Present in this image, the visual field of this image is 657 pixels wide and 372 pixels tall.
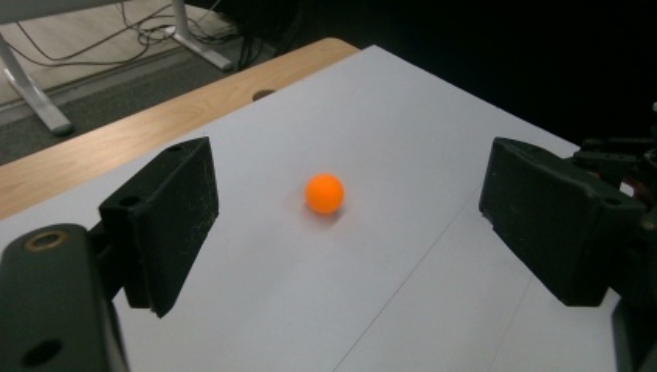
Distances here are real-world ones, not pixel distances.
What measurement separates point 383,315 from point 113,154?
36.0 centimetres

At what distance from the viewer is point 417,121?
48.9 cm

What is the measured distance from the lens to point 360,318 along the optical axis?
0.283m

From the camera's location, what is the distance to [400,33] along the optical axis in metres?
1.316

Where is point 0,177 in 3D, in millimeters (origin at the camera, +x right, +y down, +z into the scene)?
(-352, -9, 359)

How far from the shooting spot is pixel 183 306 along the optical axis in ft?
0.887

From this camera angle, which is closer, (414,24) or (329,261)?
(329,261)

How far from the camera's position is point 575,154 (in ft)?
1.181

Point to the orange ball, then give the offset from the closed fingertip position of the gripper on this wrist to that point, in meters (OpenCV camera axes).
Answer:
(324,192), offset (-0.008, 0.011, 0.223)

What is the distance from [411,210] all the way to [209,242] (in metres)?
0.212

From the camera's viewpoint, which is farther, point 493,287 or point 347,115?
point 347,115

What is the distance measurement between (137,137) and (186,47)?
1.745 metres

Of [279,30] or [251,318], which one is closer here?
[251,318]

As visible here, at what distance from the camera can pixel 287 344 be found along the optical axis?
0.855 ft

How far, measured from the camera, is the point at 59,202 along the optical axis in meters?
0.324

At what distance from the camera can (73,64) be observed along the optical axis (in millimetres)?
1671

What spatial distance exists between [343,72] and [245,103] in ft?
0.561

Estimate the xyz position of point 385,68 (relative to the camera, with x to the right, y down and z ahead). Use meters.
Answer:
(0.099, -0.205, 0.586)
